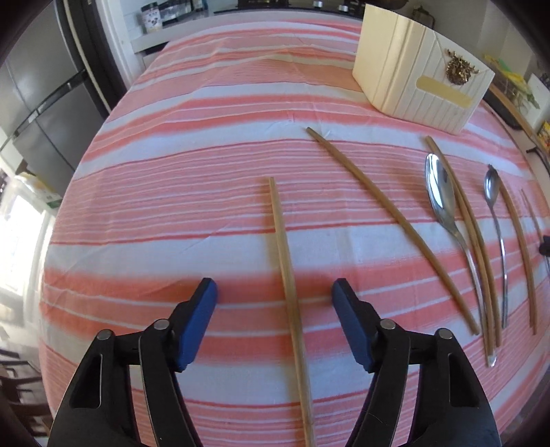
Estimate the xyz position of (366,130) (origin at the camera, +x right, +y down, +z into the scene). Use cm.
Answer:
(9.0, -9.4, 17.6)

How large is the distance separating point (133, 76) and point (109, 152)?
0.503 m

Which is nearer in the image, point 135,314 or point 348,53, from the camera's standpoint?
point 135,314

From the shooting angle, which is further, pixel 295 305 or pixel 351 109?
pixel 351 109

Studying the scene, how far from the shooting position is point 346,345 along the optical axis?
0.103m

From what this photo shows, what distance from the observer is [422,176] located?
15.4cm

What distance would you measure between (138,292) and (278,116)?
186 millimetres

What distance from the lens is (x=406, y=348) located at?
5.7cm

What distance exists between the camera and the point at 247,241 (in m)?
0.130

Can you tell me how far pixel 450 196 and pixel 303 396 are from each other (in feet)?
0.596

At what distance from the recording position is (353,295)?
0.095 meters

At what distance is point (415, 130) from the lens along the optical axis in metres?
0.182

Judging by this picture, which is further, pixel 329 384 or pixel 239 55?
pixel 239 55

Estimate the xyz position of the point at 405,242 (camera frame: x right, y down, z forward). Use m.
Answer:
(0.093, 0.011, 0.128)

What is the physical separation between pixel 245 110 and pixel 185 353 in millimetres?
201

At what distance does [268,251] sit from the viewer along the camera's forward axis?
0.127 meters

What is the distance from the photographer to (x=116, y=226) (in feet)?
0.441

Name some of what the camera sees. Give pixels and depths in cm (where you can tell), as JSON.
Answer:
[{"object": "pale wooden chopstick", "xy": [283, 248], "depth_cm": 12.8}, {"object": "small spoon", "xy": [495, 213]}, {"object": "large spoon", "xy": [443, 203], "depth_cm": 13.0}, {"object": "white ribbed utensil holder", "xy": [423, 83], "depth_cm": 14.0}, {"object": "darker single chopstick", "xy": [399, 219], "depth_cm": 13.4}, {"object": "steel fridge", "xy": [41, 103]}]
